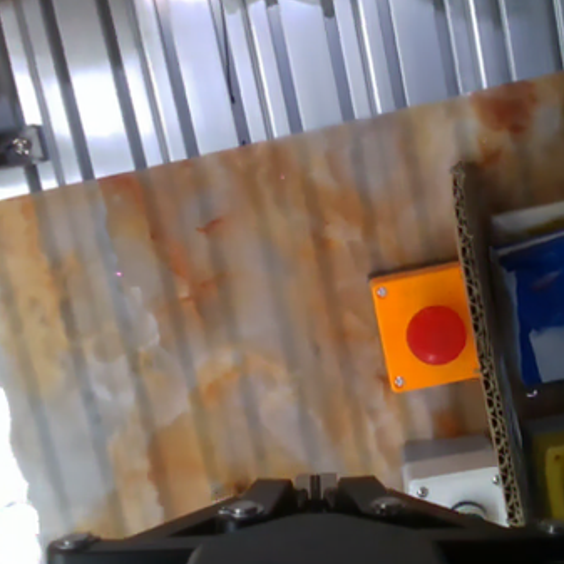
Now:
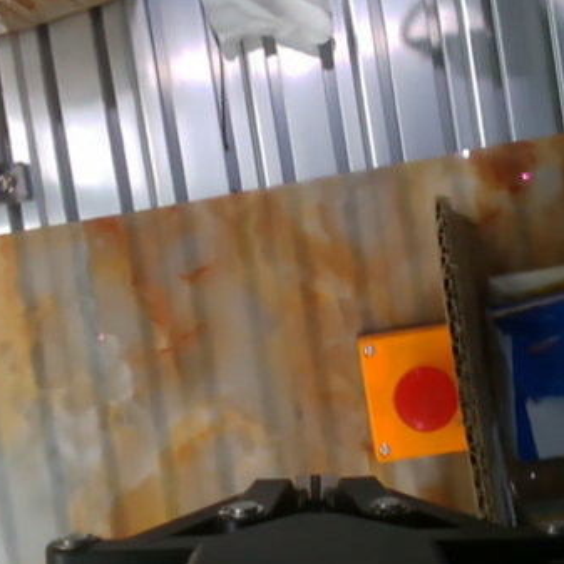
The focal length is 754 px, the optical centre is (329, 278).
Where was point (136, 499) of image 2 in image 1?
[171, 435]
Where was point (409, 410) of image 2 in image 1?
[421, 346]
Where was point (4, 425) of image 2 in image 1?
[41, 375]
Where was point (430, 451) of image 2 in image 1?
[442, 380]
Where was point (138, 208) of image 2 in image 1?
[150, 164]
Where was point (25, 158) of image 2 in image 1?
[38, 120]
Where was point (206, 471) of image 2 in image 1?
[233, 407]
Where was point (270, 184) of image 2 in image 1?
[277, 135]
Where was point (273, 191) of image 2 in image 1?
[281, 142]
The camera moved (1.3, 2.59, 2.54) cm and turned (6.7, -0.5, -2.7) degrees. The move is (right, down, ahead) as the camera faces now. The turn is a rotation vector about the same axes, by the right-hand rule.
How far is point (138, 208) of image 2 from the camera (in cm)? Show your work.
Match in image 1: (150, 164)
Lens distortion: small
With the camera's turn undone = (150, 164) rotated by (-6.7, 0.5, 2.7) degrees = (162, 245)
Disparity in y = 245 - 208 = 37 px
Pixels from centre = 245 - 278 = -33 px
Depth = (focal length * move down - pixels from centre * move ahead) / disparity = (754 * 2.59 - (-33) * 2.54) / 37 = (1952.86 - (-83.82)) / 37 = 2036.68 / 37 = 55.0 cm
